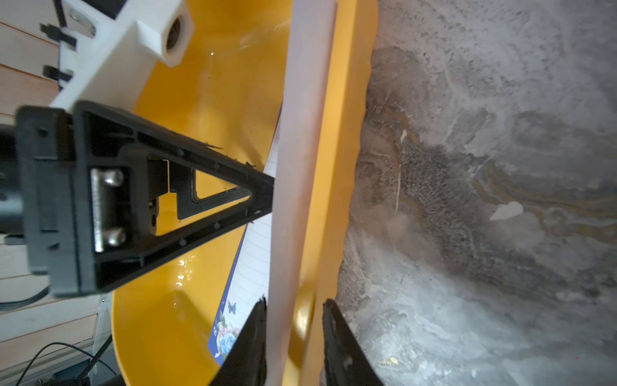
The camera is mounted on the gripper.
Report the depth value at pixel <532, 75>. (in millimeters) A rough figure will do. Digits only. 102
Could you figure out which of pixel <533, 58> and pixel <232, 264> is farther away? pixel <232, 264>
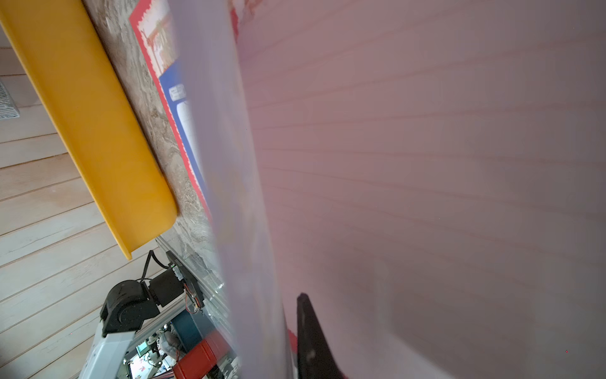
Report the depth value at pixel <141, 154>. (in millimeters) A rough figure will do. Digits only. 260
Could you figure out which of pixel <402, 229> and pixel <131, 237> is farther away? pixel <131, 237>
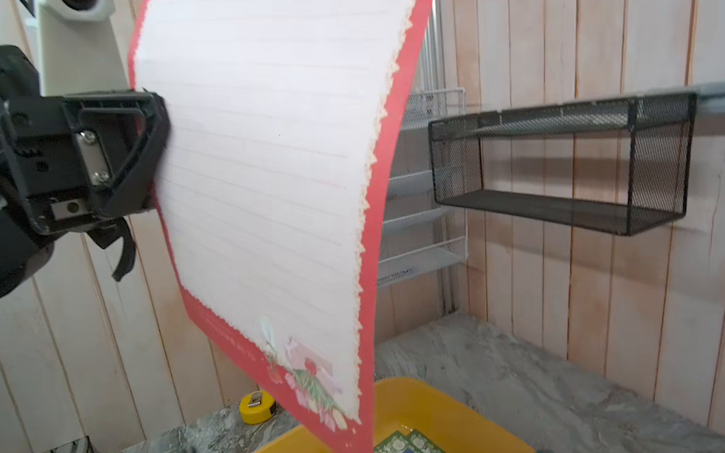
Report the depth value at pixel <428, 341>. (in millimeters) A rough figure will do. Digits only. 777
Could you figure out which of pixel <290, 346> and pixel <454, 88> is farther away? pixel <454, 88>
